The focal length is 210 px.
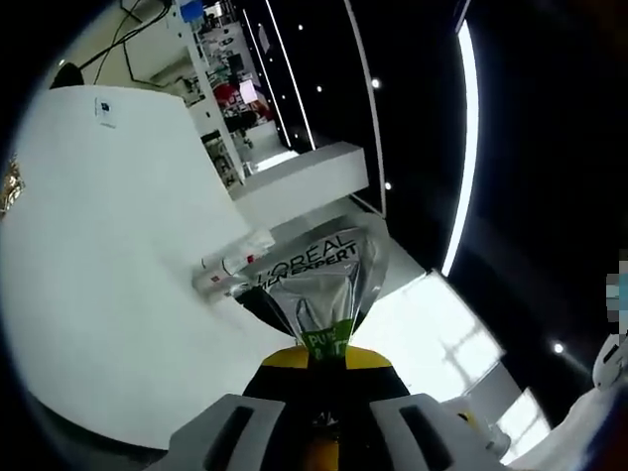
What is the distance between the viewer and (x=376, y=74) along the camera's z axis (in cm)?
203.8

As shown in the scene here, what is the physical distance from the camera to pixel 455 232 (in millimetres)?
1858

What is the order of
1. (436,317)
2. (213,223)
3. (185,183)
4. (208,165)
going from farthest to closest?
1. (436,317)
2. (208,165)
3. (213,223)
4. (185,183)

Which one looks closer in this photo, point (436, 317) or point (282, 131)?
point (436, 317)

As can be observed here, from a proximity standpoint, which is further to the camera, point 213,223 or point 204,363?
point 213,223

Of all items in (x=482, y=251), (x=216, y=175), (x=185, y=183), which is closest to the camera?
(x=185, y=183)

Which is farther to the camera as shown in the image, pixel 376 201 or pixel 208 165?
pixel 376 201

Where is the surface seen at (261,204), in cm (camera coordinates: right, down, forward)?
(-73.7, -43.5, 286.6)

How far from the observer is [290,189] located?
290.3cm

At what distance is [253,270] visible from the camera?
0.369 feet

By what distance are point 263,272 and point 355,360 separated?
66 millimetres

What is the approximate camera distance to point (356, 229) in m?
0.118

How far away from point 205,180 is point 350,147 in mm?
2776

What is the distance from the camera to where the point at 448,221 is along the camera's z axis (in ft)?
7.587

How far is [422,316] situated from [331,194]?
2.205 m

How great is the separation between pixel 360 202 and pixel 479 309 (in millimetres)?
2973

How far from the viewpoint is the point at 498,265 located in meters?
1.727

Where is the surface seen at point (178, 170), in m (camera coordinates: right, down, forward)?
(-0.391, -0.194, 0.492)

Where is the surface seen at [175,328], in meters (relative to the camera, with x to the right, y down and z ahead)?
(-0.207, 0.132, 0.237)

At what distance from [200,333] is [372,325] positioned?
8.308 feet

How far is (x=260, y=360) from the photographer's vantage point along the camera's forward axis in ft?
1.545

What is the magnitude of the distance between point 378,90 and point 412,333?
317.4 centimetres

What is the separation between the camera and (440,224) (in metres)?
2.472
